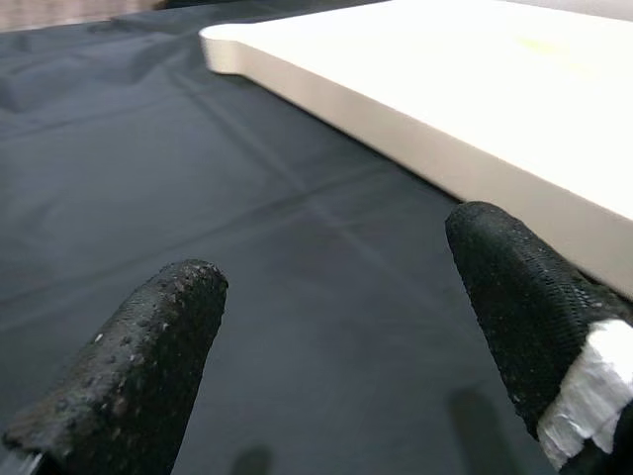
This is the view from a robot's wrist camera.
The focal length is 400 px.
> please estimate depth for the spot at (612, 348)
2.3 inches or so.
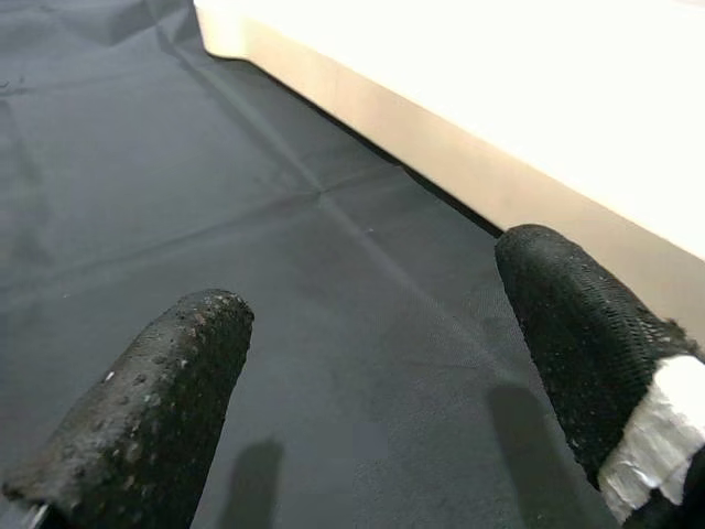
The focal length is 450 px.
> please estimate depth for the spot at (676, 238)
5.3 inches or so.
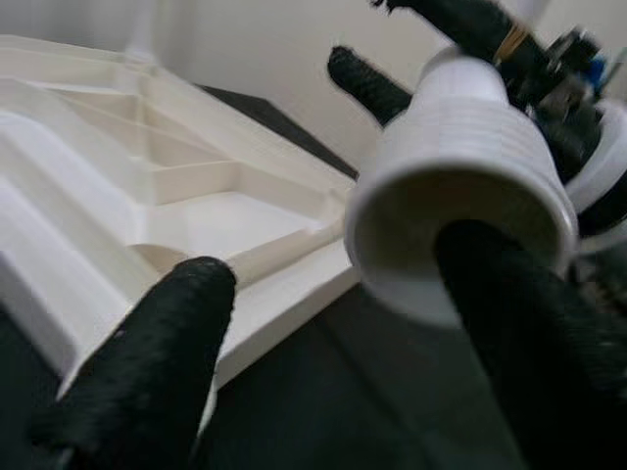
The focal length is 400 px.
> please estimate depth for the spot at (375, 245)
4.3 inches or so.
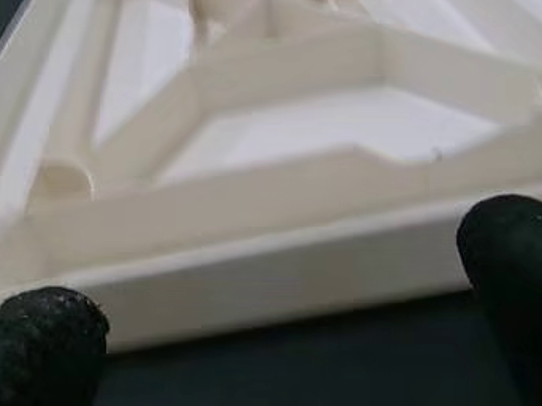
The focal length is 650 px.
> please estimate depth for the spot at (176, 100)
12.9 inches or so.
